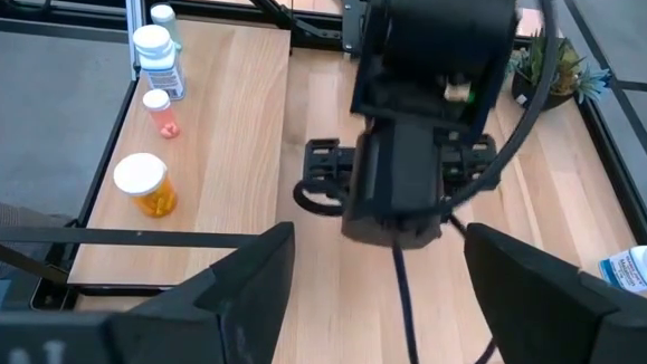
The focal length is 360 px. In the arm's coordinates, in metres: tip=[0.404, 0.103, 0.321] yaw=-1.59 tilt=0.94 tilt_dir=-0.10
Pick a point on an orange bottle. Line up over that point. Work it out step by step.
Orange bottle: at (144, 185)
Where the gripper would land: (322, 362)
Offset right in the picture ≈ -0.180 m
Offset up in the picture ≈ 0.136 m
Picture right, in the arm's axes = (cos(yaw), sin(yaw)) = (cos(-1.59), sin(-1.59)) = (-0.019, -1.000)
Picture up, in the arm's axes = (-sin(yaw), cos(yaw)) = (1.000, -0.019)
Move = offset right × picture right + offset up × picture up = -0.180 × (-0.019, -1.000) + 0.136 × (1.000, -0.019) = (0.139, 0.177) m
Target = tip + move = (0.404, 0.103) + (0.139, 0.177) = (0.543, 0.280) m
Length of the move = √(0.139² + 0.177²) = 0.225 m
Lined up already (within 0.02 m)? 0.225 ≥ 0.02, so no
